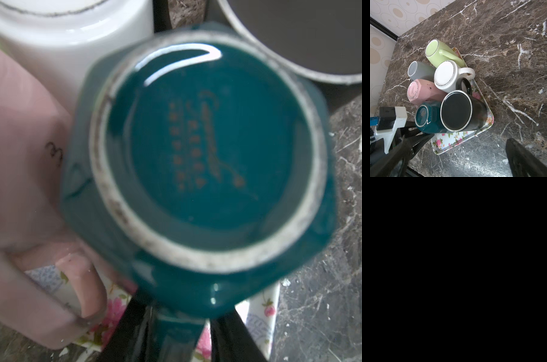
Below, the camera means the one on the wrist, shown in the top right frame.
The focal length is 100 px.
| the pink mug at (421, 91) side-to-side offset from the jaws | left: 0.099 m |
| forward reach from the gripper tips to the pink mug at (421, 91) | 0.177 m |
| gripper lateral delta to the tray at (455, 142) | left: 0.008 m |
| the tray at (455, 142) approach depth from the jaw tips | 0.128 m |
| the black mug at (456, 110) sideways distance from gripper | left: 0.003 m |
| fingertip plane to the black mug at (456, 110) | 0.099 m |
